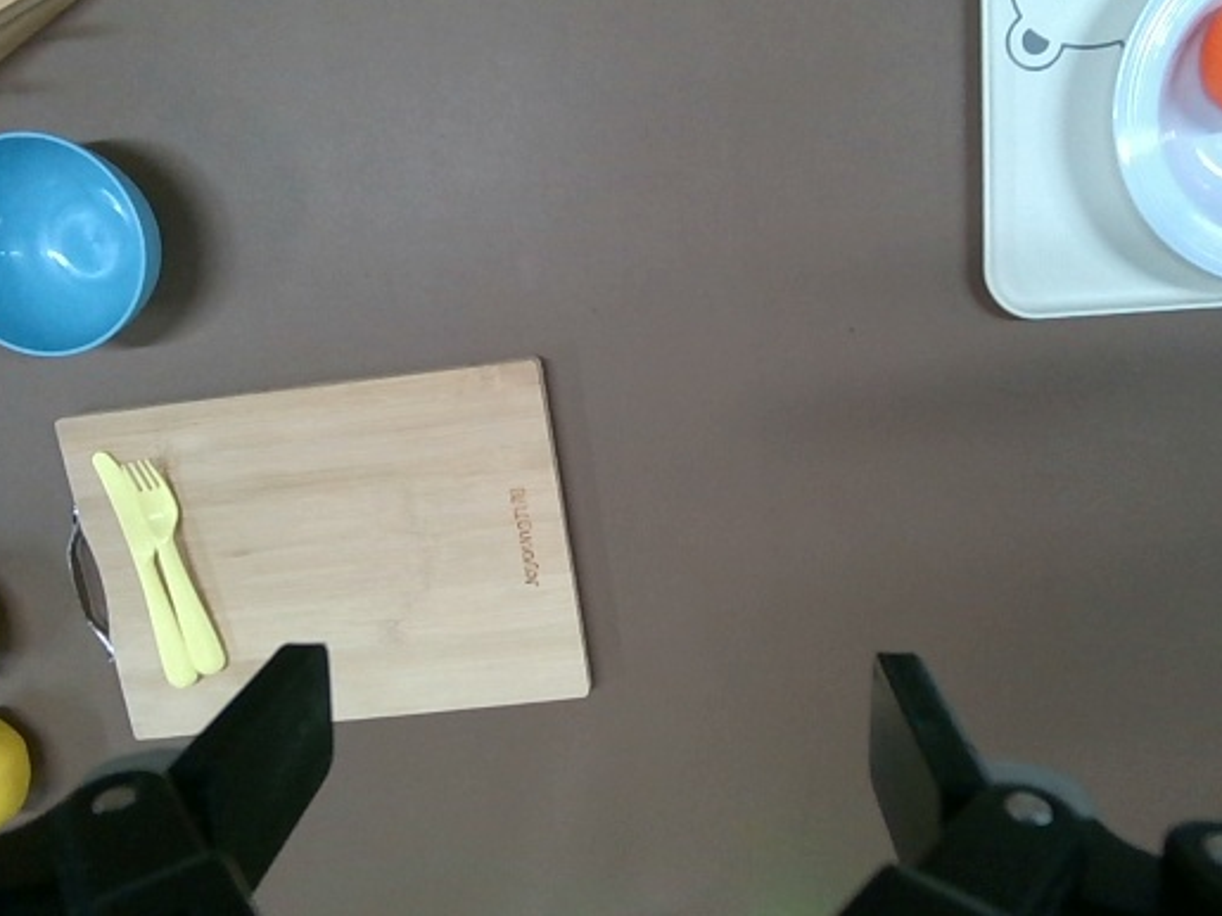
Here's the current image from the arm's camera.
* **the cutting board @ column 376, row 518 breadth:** 32.6 cm
